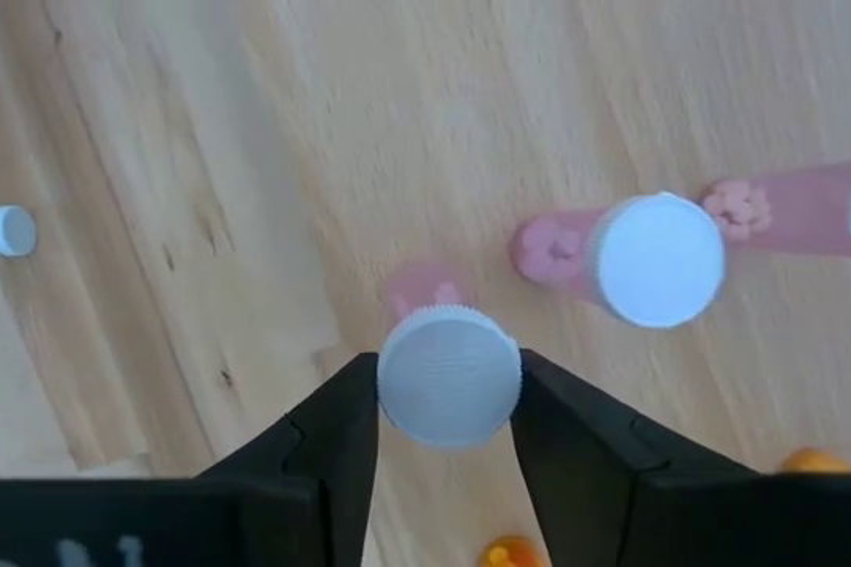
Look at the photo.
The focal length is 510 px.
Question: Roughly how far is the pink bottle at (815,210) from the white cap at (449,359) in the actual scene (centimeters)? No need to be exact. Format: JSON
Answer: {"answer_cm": 10}

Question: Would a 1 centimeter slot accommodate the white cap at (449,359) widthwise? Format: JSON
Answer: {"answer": false}

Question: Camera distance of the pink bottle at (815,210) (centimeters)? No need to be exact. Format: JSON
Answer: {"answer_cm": 12}

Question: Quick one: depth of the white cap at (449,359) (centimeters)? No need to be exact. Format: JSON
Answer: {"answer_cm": 9}

